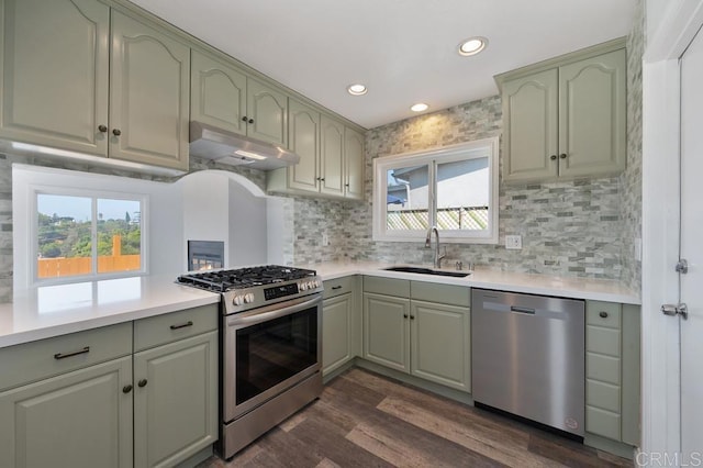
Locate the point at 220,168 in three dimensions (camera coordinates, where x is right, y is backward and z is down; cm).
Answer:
(-102, -230, -51)

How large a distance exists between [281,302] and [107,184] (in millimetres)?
4491

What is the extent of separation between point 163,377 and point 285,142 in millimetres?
1742

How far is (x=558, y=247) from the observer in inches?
87.3

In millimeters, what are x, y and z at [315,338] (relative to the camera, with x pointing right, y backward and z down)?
(-261, -2166, 768)

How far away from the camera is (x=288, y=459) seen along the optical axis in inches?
63.1

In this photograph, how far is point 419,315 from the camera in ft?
7.46

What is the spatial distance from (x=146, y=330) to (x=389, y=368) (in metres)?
1.86

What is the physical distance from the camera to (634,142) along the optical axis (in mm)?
1610

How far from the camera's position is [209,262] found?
5035 mm

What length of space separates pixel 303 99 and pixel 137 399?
2.28 metres

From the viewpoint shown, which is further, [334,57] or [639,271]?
[334,57]

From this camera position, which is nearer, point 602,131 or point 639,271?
point 639,271

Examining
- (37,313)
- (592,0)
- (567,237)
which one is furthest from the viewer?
(567,237)

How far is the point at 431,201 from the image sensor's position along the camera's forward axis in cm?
292

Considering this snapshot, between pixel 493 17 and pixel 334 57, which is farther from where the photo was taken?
pixel 334 57

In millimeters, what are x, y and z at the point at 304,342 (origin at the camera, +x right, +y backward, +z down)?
(-328, -2082, 761)

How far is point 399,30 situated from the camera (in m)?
1.68

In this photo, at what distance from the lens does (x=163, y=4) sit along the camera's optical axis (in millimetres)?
1515

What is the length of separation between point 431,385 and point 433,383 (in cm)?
2

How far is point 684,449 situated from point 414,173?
249 centimetres

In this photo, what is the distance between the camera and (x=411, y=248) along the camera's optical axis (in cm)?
299

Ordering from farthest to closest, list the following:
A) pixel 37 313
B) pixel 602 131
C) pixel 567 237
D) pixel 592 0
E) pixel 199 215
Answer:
pixel 199 215
pixel 567 237
pixel 602 131
pixel 592 0
pixel 37 313
